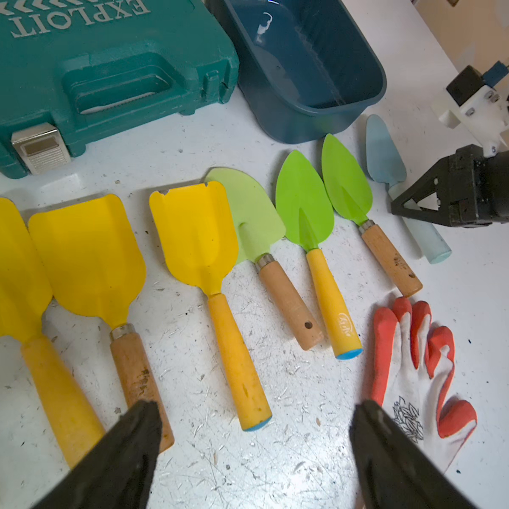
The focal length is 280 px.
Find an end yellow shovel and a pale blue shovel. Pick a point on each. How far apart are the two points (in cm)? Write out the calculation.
End yellow shovel: at (84, 239), depth ~ 23.1 cm
Pale blue shovel: at (383, 161), depth ~ 38.5 cm
Difference in the image plane ~ 33.0 cm
Depth difference = 38.5 - 23.1 = 15.4 cm
Total distance = sqrt(difference in the image plane**2 + depth difference**2) = sqrt(33.0**2 + 15.4**2) = 36.4 cm
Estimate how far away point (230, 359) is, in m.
0.231
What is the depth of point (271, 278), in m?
0.268
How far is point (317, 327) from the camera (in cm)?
25.1
